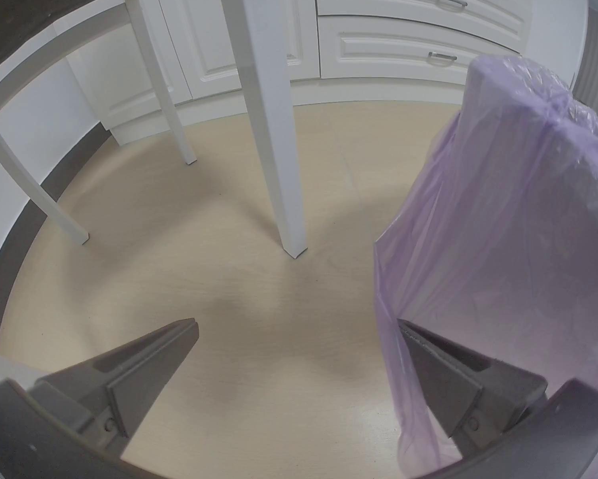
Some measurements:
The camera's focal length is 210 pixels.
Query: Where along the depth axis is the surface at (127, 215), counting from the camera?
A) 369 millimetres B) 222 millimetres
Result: A) 369 millimetres
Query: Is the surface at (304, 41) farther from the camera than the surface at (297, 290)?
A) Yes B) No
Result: A) Yes
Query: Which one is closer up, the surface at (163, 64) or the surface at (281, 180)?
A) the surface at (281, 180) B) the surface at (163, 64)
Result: A) the surface at (281, 180)
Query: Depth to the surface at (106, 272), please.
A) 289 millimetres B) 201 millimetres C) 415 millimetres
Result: A) 289 millimetres
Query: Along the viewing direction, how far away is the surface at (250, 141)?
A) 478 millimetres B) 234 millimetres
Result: A) 478 millimetres
